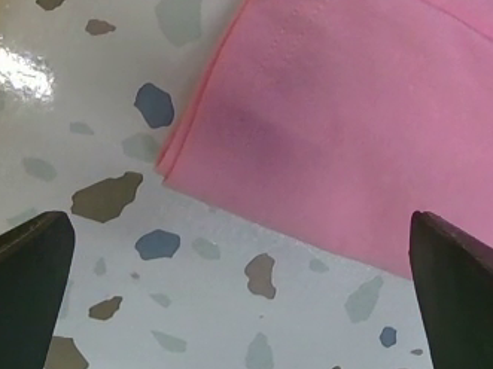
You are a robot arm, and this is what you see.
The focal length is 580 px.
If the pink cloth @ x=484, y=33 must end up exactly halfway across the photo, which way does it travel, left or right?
left
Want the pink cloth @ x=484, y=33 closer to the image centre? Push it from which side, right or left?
right
